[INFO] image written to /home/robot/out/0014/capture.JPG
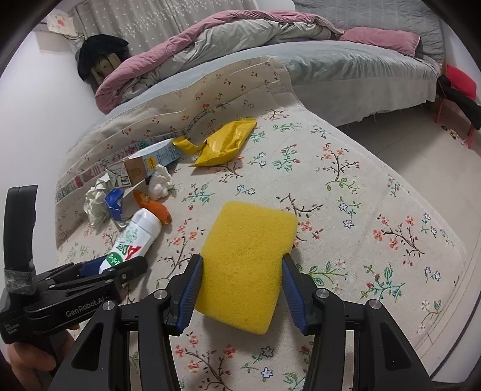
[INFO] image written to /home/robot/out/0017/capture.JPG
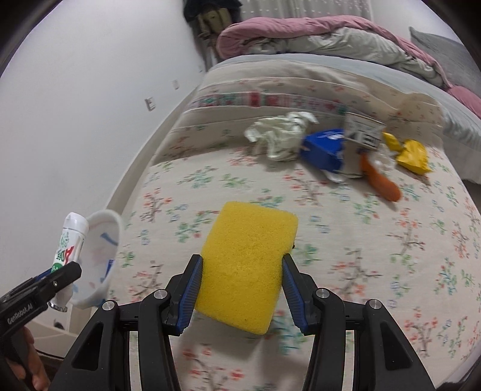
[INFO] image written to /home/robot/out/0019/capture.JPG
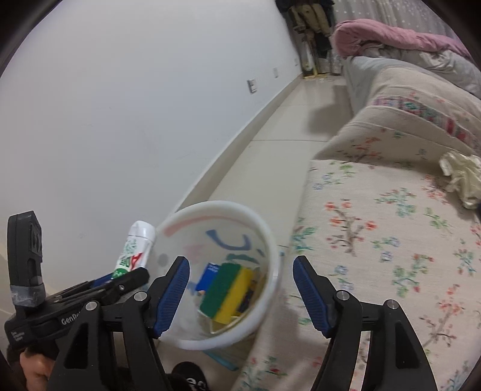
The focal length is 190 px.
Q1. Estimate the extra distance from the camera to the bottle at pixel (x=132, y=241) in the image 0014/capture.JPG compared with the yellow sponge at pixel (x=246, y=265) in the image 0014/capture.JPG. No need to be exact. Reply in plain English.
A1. 6 centimeters, approximately.

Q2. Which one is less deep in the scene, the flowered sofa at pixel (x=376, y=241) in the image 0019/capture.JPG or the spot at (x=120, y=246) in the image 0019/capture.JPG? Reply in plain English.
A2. I'd say the flowered sofa at pixel (x=376, y=241) in the image 0019/capture.JPG.

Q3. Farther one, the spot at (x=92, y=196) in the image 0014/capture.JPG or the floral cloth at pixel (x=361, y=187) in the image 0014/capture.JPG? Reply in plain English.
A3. I'd go with the spot at (x=92, y=196) in the image 0014/capture.JPG.

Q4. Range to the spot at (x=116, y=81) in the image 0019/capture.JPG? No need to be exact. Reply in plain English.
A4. Estimated at 34 centimeters.

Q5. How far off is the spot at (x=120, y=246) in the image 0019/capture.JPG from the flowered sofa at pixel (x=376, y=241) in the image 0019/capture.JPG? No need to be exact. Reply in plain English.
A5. That's roughly 59 centimeters.

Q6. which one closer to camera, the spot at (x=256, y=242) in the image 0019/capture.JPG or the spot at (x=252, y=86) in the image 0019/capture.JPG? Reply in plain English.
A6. Going with the spot at (x=256, y=242) in the image 0019/capture.JPG.

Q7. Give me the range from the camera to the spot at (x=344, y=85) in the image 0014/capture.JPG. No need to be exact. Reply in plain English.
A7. 34 centimeters from the camera.

